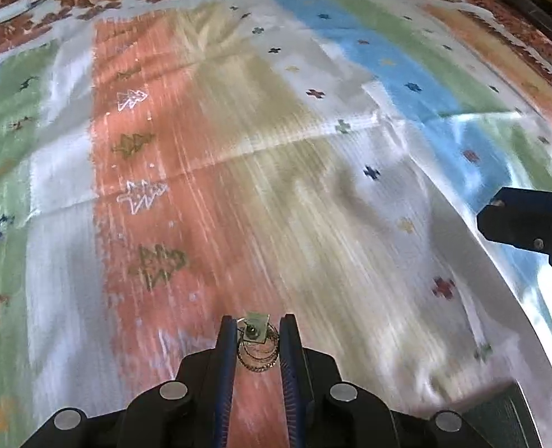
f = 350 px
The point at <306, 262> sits 23.9 cm from the camera.
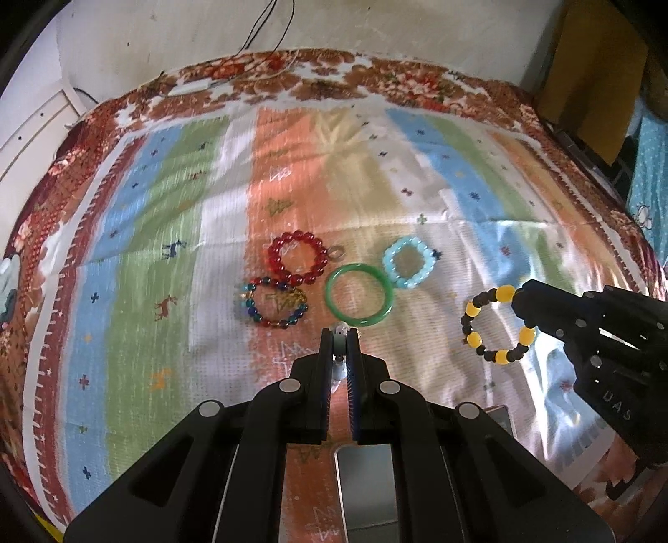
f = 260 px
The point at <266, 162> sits 38.1 cm from the camera.
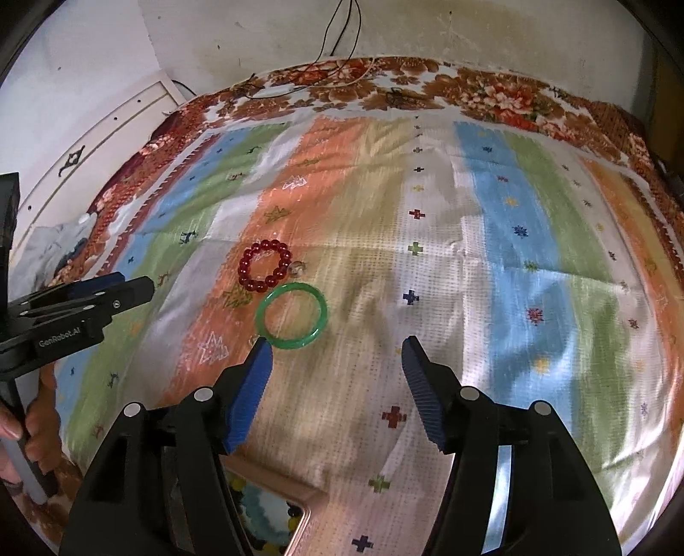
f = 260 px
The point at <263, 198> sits 38.0 cm from the camera.
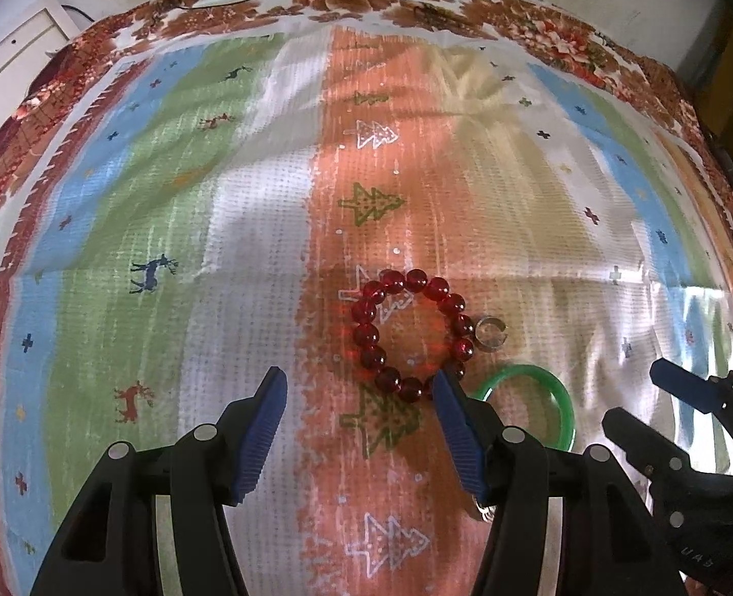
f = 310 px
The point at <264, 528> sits 11.6 cm from the camera.
